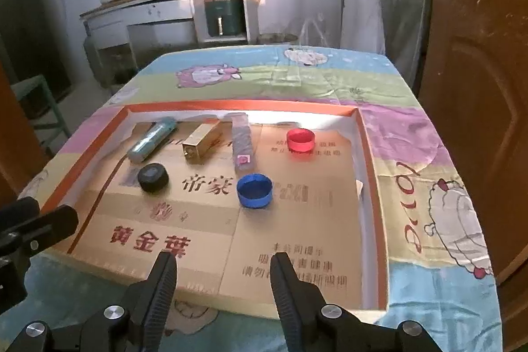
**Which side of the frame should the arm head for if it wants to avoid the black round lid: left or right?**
Right.

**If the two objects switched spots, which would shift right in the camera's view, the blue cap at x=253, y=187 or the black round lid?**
The black round lid.

